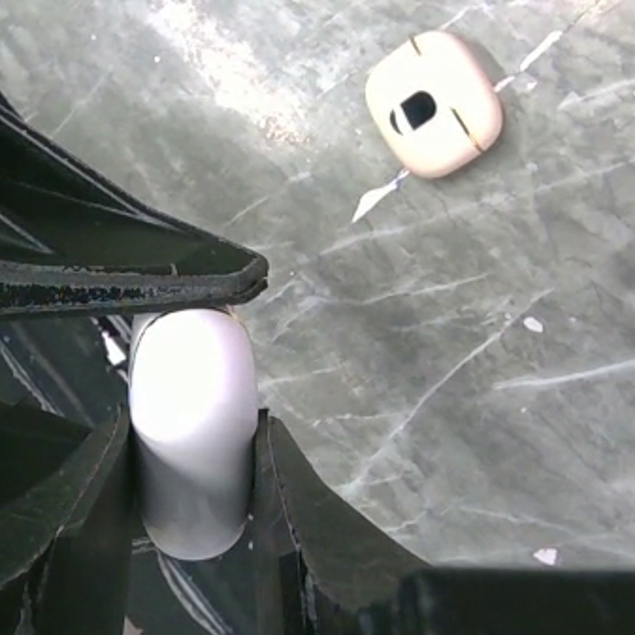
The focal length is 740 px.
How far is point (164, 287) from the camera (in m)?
0.13
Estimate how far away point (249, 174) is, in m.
0.35
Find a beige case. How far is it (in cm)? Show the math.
Location: (430, 98)
Opposite edges: (396, 49), (471, 161)
Apparent span = sqrt((471 - 396)^2 + (161 - 49)^2) = 135 px
Physical span: about 5.3 cm
Depth = focal length * physical span / apparent span = 740 * 5.3 / 135 = 29.1 cm
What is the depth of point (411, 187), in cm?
32.2
